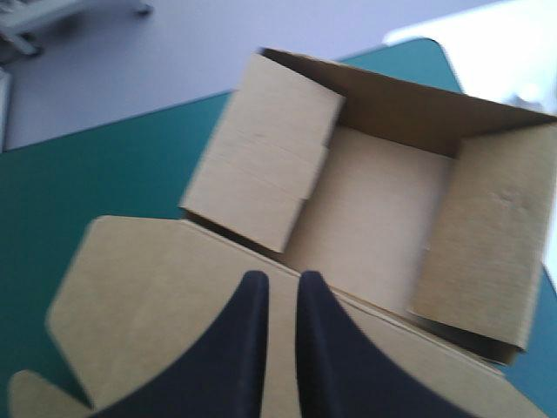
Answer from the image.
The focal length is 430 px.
In this picture, how far from the camera is the tray at pixel (x=365, y=210), in centimetres? Number only.
Answer:
47.0
In this picture, how far from the camera is the spot at pixel (x=83, y=223), in centimetres? Number only.
Answer:
55.2
In this picture, how far from the camera is the spot at pixel (x=466, y=88), in centimetres? Number only.
Answer:
50.5
In this picture, how far from the camera is the spot at pixel (x=346, y=380), in centimetres? Number only.
Answer:
7.0
In this picture, how far from the camera is the spot at pixel (x=115, y=158), in centimetres? Number only.
Answer:
58.4
